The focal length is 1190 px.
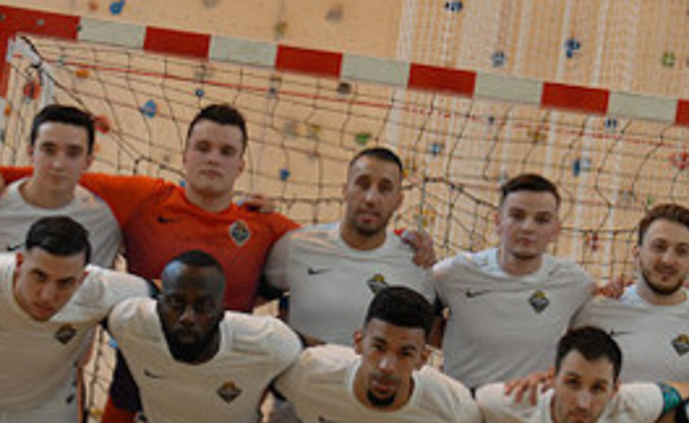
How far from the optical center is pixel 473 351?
3.72 m

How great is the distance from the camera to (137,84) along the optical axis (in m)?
6.95

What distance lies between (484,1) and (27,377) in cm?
379

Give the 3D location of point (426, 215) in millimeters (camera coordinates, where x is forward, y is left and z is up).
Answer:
(6271, -428, -24)

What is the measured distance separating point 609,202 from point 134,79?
9.05 feet

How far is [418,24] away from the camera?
639 cm

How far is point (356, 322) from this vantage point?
3.66m

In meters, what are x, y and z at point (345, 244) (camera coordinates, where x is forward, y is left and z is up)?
(3.76, 0.00, -0.10)

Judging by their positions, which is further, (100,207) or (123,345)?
(100,207)

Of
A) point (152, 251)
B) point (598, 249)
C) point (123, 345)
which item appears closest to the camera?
point (123, 345)

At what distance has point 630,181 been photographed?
6385mm

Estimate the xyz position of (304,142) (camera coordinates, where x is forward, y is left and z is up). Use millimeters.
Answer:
(7089, 241, 404)

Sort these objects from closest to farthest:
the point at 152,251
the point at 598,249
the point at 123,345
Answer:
the point at 123,345
the point at 152,251
the point at 598,249

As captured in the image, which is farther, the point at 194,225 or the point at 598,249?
the point at 598,249

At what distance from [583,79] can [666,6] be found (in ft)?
2.32

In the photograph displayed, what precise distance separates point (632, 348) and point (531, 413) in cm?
59

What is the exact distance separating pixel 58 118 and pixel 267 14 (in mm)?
3771

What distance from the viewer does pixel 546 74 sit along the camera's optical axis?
641 cm

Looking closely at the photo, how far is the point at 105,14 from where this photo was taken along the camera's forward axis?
7329 mm

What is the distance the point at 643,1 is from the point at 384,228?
11.4ft

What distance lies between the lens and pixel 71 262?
10.2 ft

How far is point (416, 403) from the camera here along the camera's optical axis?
3183mm

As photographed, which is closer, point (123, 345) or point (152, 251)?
point (123, 345)
